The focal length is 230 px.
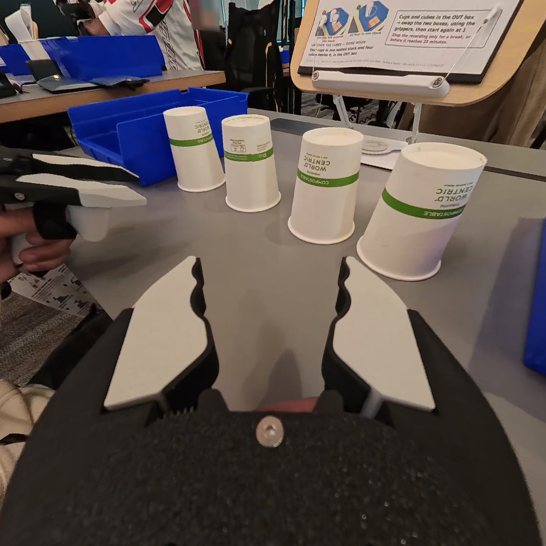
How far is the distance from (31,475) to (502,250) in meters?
0.391

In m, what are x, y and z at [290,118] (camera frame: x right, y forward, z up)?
(0.056, 0.732, 0.495)

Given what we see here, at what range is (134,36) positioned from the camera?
2.383 ft

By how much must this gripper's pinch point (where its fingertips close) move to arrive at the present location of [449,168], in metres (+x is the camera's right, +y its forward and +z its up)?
(0.134, 0.029, 0.069)

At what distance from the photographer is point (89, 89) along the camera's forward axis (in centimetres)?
61.9

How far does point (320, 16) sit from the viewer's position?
15.50 inches

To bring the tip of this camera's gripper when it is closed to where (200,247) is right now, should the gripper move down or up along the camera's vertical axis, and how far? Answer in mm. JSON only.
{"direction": "up", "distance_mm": 23}

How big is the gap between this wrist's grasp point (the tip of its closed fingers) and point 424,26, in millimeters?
433

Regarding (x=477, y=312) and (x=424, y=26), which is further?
(x=424, y=26)

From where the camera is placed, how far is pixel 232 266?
265 millimetres

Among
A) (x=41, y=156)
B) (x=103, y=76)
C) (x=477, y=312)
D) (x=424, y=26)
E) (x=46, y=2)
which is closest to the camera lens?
(x=477, y=312)

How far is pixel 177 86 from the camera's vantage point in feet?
2.449

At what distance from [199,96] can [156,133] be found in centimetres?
27.7

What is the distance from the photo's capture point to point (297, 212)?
0.283 m

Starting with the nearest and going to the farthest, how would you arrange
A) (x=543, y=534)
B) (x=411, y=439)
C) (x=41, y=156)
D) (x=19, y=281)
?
(x=411, y=439) → (x=543, y=534) → (x=41, y=156) → (x=19, y=281)

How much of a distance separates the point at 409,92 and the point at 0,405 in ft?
2.101

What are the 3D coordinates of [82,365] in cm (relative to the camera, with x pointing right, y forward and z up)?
(-5.5, 6.6, -2.7)

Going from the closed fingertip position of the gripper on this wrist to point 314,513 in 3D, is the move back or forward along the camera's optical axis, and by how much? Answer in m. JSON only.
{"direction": "back", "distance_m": 0.104}

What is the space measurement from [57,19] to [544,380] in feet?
13.912

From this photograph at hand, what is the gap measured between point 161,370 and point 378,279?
0.302ft

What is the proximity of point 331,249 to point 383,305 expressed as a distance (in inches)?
7.75

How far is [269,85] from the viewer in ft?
4.915

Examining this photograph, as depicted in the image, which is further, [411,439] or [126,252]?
[126,252]

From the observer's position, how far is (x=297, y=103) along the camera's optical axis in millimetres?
2696

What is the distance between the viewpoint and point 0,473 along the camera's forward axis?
155 mm

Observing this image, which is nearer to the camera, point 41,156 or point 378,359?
point 378,359

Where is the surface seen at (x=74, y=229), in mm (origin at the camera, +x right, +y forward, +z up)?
(-194, 223, 43)
